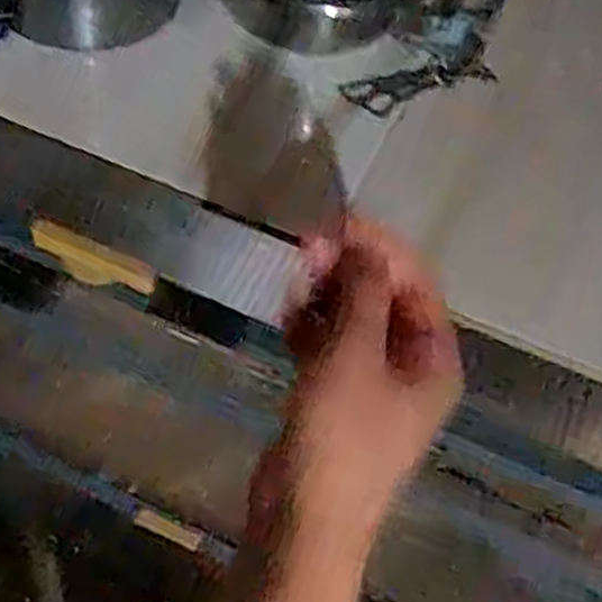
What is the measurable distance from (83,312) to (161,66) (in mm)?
219

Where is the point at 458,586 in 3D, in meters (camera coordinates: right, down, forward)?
(0.152, 0.274, 0.927)

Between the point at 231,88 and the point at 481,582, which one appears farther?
the point at 481,582

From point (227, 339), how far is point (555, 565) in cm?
45.5

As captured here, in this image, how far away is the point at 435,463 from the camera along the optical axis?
0.82 m

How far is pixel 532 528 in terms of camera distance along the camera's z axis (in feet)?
2.64

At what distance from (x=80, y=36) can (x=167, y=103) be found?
9.4 cm

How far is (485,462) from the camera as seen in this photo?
77.1 cm

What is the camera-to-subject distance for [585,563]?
31.55 inches

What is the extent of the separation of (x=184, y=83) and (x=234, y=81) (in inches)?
1.44

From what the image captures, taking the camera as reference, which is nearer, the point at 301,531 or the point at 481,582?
the point at 301,531

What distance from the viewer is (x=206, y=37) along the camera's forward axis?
2.067ft

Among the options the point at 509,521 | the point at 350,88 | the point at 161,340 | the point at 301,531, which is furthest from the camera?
the point at 509,521

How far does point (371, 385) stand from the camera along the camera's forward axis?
0.35 meters

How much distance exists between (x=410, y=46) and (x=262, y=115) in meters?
0.12

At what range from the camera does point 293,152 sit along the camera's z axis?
66.5 cm

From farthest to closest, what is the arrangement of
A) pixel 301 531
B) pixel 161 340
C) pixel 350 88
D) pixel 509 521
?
pixel 509 521 → pixel 350 88 → pixel 161 340 → pixel 301 531

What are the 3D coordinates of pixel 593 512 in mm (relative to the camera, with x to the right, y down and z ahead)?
(228, 163, 745)

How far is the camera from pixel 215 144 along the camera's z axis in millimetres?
678

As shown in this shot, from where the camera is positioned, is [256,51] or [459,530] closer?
[256,51]

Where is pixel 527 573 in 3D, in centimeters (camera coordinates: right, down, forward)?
(20.0, 23.9, 84.9)

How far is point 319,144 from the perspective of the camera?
65.2 centimetres

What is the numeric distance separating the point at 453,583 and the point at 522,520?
157mm
